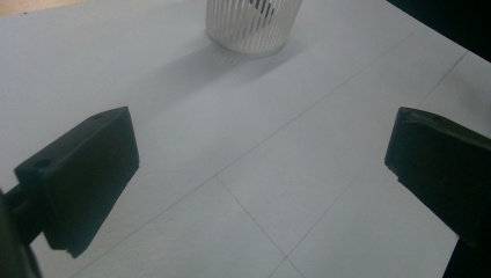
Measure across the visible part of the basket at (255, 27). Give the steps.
Real size ≈ 11.1 cm
Edges: (206, 27), (291, 27)
Size in the image = 291 − 206 = 85 px
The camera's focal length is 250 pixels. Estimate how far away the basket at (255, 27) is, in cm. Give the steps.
Distance = focal length × real size / size in the image = 250 × 11.1 / 85 = 32.6 cm
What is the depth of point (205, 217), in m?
0.210
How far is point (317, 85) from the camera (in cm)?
33.6
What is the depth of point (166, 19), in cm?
34.5
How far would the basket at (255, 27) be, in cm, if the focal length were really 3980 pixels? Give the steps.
Distance = focal length × real size / size in the image = 3980 × 11.1 / 85 = 519.7 cm
